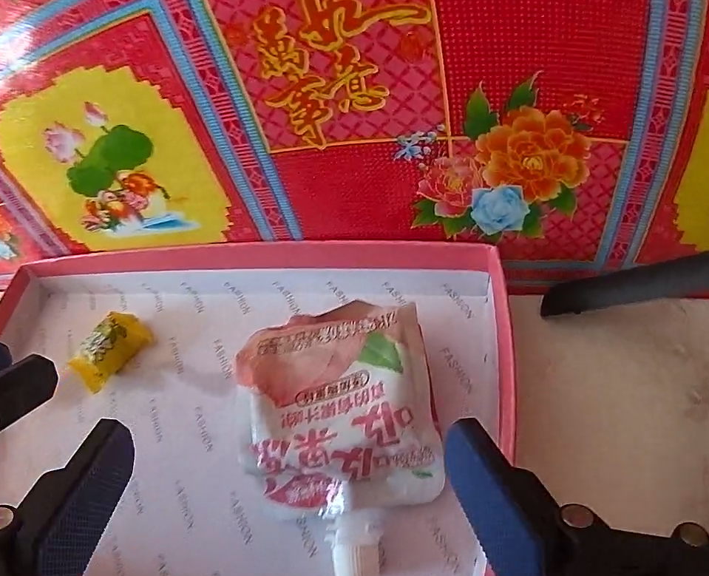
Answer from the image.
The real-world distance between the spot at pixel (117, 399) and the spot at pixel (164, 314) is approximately five centimetres.
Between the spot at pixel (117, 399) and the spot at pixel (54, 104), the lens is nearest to the spot at pixel (54, 104).
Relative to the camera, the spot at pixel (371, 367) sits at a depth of fifteen centimetres.
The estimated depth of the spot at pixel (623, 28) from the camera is ten centimetres.
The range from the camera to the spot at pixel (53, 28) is eleven centimetres.
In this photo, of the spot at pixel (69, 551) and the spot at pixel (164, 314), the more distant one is the spot at pixel (164, 314).
